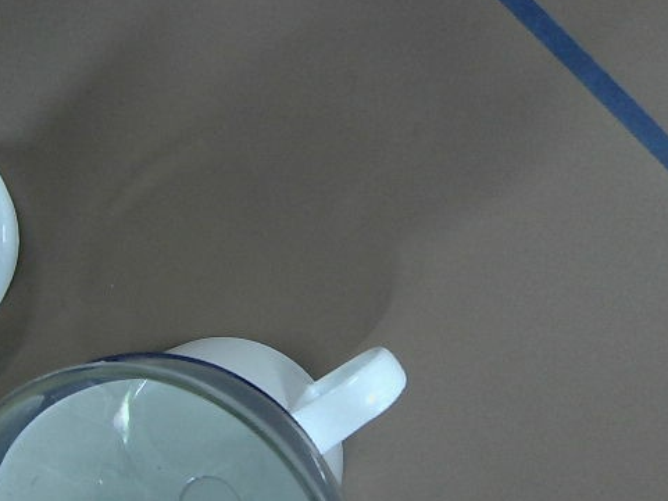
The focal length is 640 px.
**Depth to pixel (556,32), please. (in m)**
approximately 0.263 metres

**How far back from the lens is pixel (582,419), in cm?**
approximately 25.9 centimetres

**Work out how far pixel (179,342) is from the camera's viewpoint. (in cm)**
approximately 27.0 centimetres

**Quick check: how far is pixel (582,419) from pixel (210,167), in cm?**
approximately 18.2 centimetres

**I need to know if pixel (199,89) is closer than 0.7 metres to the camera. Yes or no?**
yes

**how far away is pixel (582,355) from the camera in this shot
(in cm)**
approximately 25.9 centimetres

